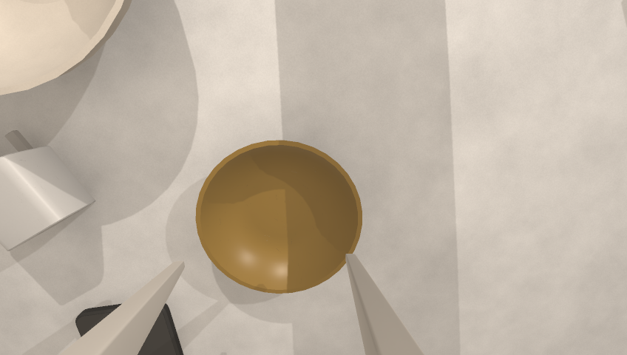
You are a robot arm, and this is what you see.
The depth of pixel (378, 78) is 20.2cm.
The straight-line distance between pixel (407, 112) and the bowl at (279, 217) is 11.7cm.
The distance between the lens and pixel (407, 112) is 21.0cm.
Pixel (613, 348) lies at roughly 27.8cm from the camera.
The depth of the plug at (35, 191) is 17.6cm.
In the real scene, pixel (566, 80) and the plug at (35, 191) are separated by 34.5cm, point to point.
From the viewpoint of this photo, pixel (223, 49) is 19.3cm away.
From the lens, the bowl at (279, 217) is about 22.2cm away.
